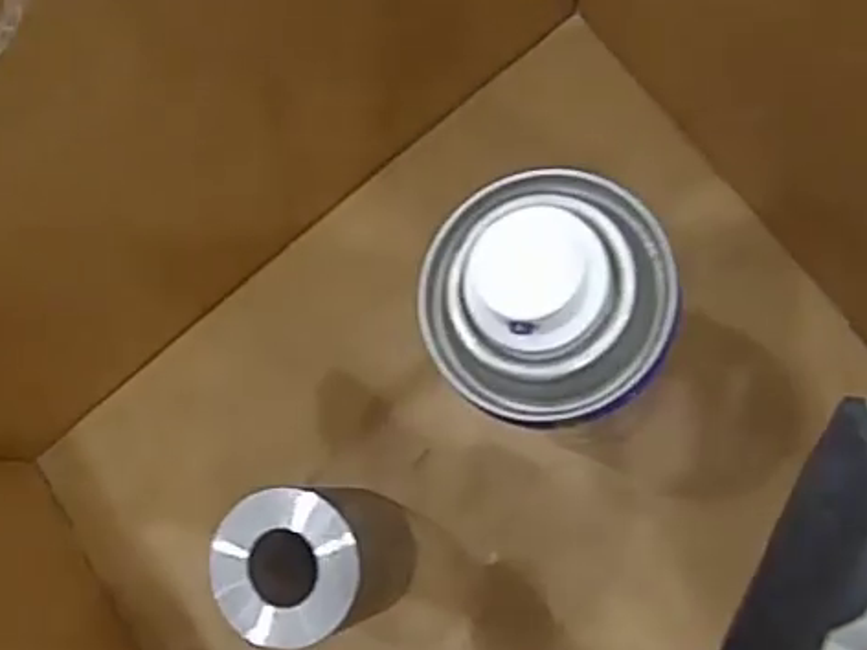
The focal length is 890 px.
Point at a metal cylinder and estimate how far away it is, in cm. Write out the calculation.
Pixel: (304, 562)
Edge pixels: (311, 489), (311, 645)
Apparent size = 645 - 489 = 156 px
True size ~ 3.6 cm
Distance = focal length * true size / apparent size = 890 * 3.6 / 156 = 20.5 cm
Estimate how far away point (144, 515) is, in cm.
27.8
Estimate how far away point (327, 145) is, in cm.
23.7
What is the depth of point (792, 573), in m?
0.090
